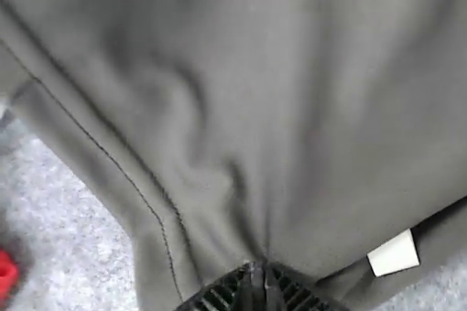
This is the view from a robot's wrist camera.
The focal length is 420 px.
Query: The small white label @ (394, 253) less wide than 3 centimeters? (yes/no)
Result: yes
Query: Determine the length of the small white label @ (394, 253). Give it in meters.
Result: 0.015 meters
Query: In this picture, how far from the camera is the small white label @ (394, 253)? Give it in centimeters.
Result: 13.3 centimeters
